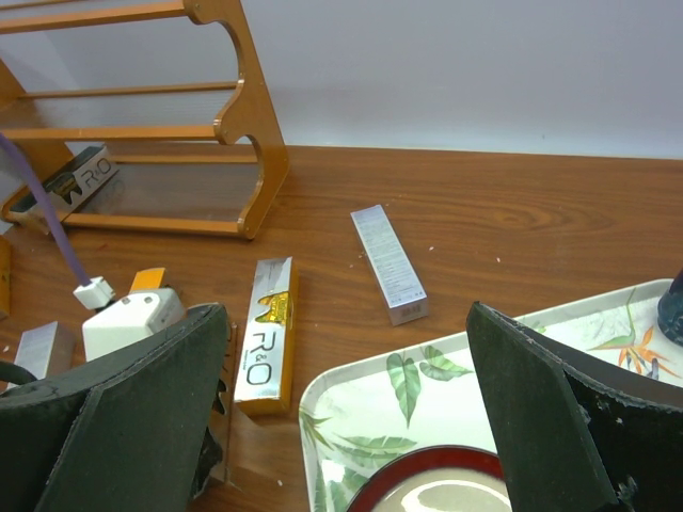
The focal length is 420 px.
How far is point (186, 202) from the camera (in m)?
0.69
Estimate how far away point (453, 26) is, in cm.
58.5
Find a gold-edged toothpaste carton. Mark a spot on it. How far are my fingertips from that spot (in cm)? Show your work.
Where the fingertips would meet: pixel (345, 313), depth ≈ 14.9 cm
Gold-edged toothpaste carton: pixel (267, 362), depth ≈ 43.5 cm
Forward = object depth - fingertip depth = 43.5 - 14.9 = 28.6 cm
Right of the fingertips ≈ -8.4 cm
Down from the fingertips ≈ 8.5 cm
Straight-line distance = √(forward² + right² + down²) = √(28.6² + (-8.4)² + 8.5²) = 31.0 cm
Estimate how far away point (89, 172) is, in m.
0.73
